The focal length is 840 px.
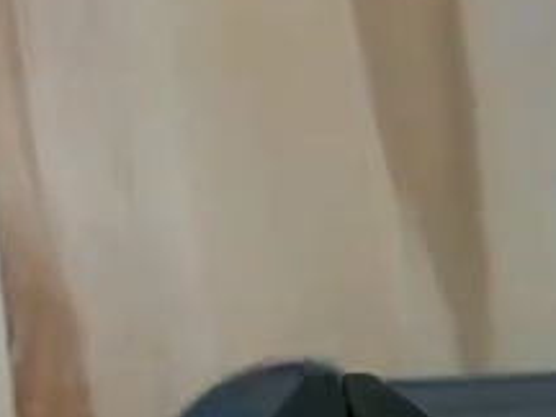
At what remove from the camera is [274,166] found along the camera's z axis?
0.198m

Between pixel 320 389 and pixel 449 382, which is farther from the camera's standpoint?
pixel 449 382

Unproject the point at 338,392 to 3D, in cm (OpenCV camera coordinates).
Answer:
(0.7, 2.2, 9.8)

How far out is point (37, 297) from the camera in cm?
17.6

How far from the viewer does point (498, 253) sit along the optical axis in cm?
20.5

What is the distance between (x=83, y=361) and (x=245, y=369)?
0.035 metres

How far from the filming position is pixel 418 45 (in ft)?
0.715

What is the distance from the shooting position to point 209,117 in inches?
7.80

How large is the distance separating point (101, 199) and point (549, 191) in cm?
11.2

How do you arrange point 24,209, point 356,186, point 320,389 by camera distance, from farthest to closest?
point 356,186, point 24,209, point 320,389

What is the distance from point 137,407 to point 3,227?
48mm

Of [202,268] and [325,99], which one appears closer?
[202,268]

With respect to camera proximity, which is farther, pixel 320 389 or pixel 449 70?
pixel 449 70

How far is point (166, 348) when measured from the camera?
179 millimetres

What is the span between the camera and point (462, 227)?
20.5cm

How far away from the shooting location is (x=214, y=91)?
0.200 m

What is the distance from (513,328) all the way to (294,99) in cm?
7.6

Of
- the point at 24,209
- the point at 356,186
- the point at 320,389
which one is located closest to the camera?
the point at 320,389

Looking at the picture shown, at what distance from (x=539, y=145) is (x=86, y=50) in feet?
0.380

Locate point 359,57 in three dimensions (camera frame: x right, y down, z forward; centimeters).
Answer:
(2.0, -3.7, 21.2)

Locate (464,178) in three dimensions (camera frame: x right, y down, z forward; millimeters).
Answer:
(46, -7, 209)

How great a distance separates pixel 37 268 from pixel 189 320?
0.034 metres

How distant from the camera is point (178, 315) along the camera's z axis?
182mm
